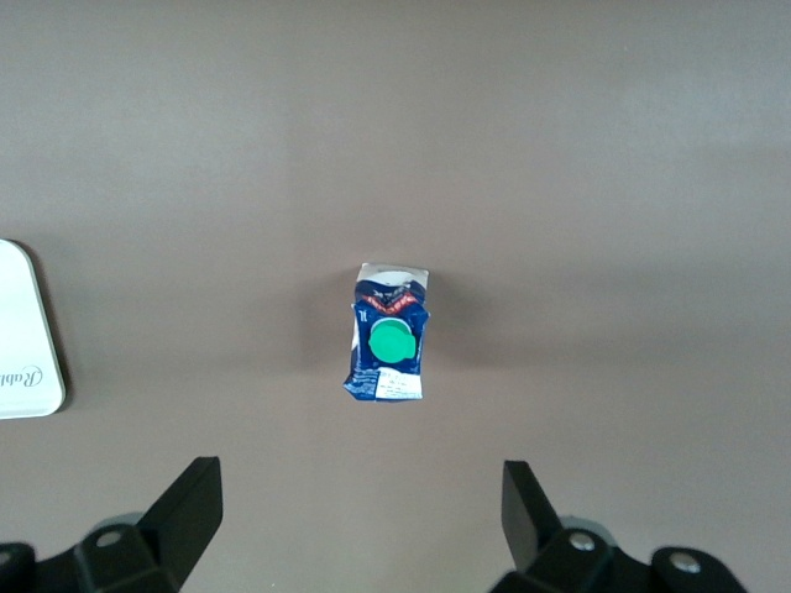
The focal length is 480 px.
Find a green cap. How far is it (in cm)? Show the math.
Pixel: (391, 342)
Edge pixels: (384, 318), (398, 360)
Size in pixels = √((398 − 384)² + (360 − 318)²) = 44 px
True size ≈ 3.3 cm
Distance = focal length × true size ÷ size in pixels = 480 × 3.3 ÷ 44 = 36.0 cm
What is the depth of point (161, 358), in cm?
57.4
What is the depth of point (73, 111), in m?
0.510
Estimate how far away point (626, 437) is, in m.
0.580
